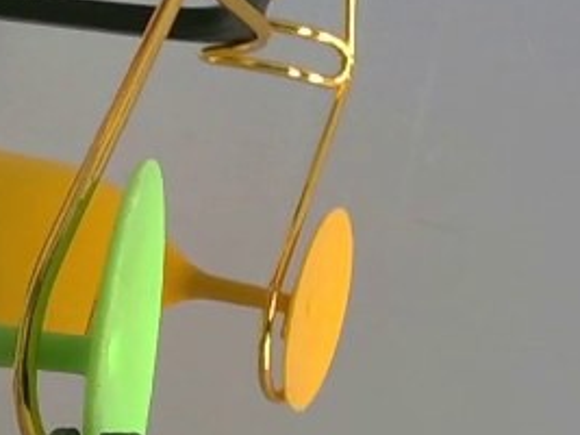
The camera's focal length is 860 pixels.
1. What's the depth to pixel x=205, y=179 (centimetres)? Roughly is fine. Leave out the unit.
51
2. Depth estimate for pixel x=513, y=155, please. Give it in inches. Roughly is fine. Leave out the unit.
19
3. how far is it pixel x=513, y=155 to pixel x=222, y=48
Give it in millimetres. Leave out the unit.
217
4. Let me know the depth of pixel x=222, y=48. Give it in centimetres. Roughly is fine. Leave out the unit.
31
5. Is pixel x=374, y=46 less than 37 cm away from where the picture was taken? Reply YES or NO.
NO
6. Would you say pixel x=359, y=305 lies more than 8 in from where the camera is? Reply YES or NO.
YES
